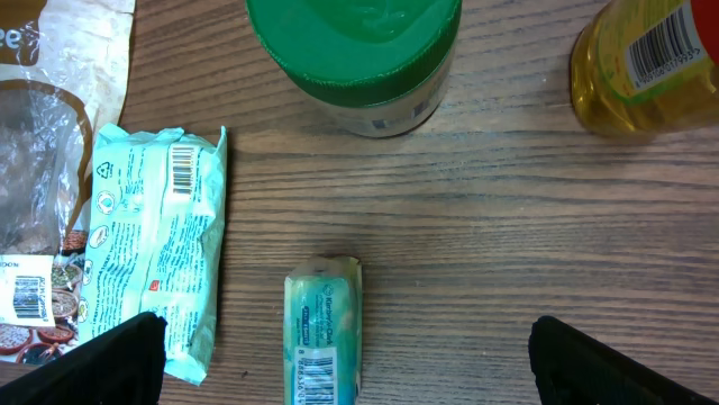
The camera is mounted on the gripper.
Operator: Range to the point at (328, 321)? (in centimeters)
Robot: 13.8 cm.
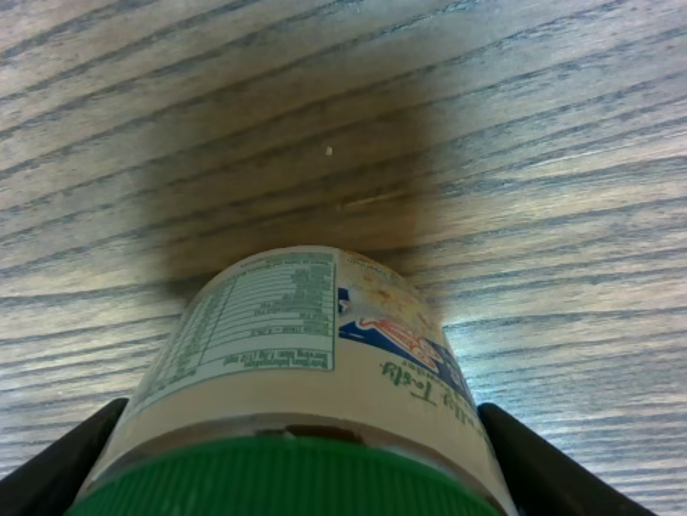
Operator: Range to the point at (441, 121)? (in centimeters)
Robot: 10.0 cm.
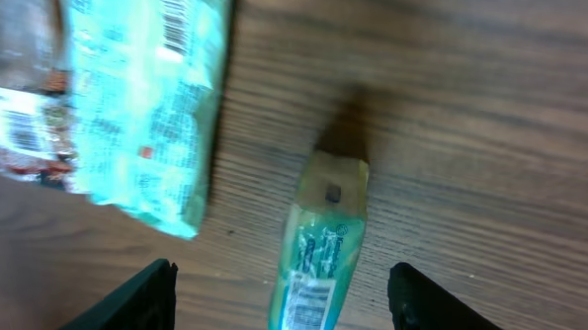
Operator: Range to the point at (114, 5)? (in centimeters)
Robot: 13.0 cm.
